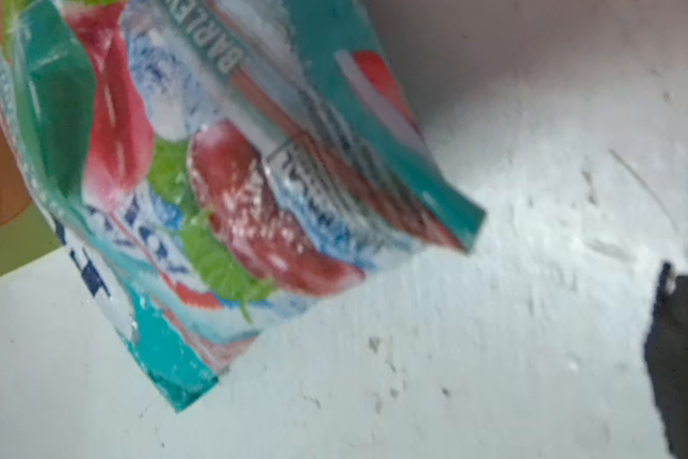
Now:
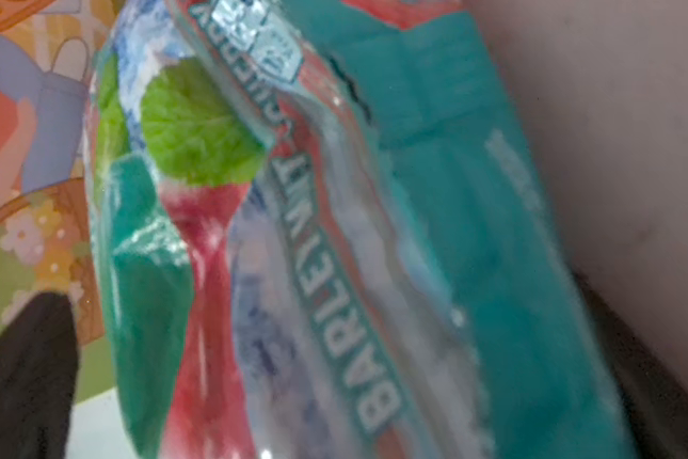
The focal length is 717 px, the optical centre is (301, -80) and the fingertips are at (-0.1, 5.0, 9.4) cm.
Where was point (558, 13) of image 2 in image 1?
out of view
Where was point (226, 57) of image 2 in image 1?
out of view
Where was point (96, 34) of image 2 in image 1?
out of view
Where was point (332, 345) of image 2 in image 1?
[200, 41]
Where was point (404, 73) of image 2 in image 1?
out of view
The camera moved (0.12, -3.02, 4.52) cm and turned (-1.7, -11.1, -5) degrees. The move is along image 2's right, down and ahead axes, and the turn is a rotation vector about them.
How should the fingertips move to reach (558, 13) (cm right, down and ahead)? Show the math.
Match in image 1: out of view, so can't triangulate
Depth ≈ 9.3 cm
Right of the camera = (x − centre x) × depth / focal length = (558 − 301) × 9.3 / 717 = 3.3 cm
Down from the camera = (y − centre y) × depth / focal length = (13 − (-80)) × 9.3 / 717 = 1.2 cm
Offset = (right, down, depth) − fingertips = (3.3, 1.2, 9.3) − (-0.1, 5.0, 9.4) = (3.4, -3.8, -0.1) cm
If I closed now, would that point be between the fingertips? no
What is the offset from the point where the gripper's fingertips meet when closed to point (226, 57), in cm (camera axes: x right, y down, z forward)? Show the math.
Match in image 1: out of view, so can't triangulate
Depth ≈ 10.0 cm
Right of the camera = (x − centre x) × depth / focal length = (226 − 301) × 10.0 / 717 = -1.0 cm
Down from the camera = (y − centre y) × depth / focal length = (57 − (-80)) × 10.0 / 717 = 1.9 cm
Offset = (right, down, depth) − fingertips = (-1.0, 1.9, 10.0) − (-0.1, 5.0, 9.4) = (-0.9, -3.1, 0.6) cm
If I closed now, would that point be between the fingertips? no
